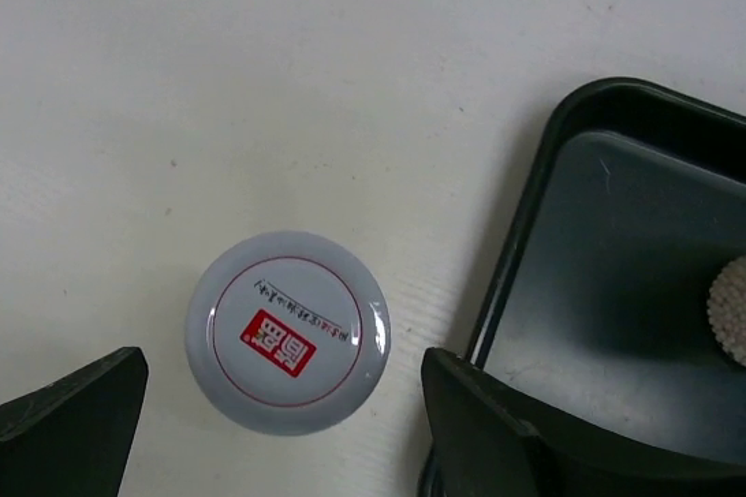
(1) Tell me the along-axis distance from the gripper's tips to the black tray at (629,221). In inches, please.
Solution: 4.5
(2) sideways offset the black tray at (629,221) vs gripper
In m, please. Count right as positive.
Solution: 0.168
